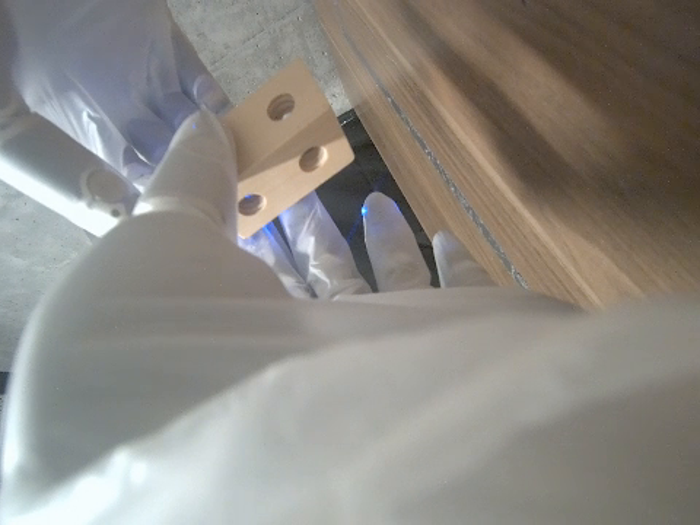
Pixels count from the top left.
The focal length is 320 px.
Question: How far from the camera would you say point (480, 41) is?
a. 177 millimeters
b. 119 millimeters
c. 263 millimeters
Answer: a

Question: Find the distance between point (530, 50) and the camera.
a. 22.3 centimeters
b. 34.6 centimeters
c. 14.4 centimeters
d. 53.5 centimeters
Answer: c

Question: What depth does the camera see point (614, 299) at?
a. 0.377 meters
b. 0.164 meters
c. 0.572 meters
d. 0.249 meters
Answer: b

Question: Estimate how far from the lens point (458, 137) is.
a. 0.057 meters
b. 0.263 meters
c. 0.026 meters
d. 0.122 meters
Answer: b

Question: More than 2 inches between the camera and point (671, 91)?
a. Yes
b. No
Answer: a

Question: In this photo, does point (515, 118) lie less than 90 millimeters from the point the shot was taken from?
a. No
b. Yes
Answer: a

